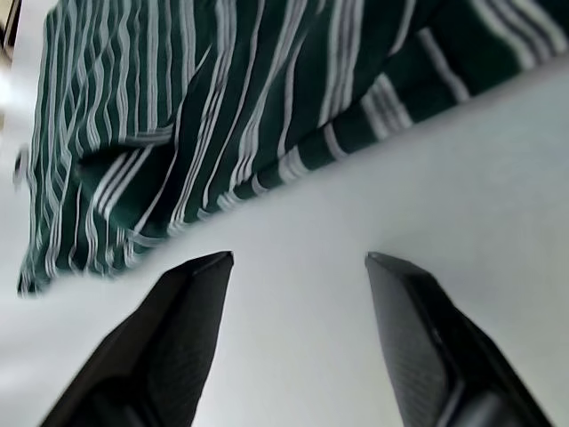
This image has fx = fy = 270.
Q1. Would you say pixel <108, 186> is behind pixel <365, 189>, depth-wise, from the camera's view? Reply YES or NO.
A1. YES

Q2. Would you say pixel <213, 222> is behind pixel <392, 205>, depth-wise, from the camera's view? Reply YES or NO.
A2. YES

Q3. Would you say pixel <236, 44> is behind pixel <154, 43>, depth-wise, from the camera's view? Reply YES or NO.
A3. NO

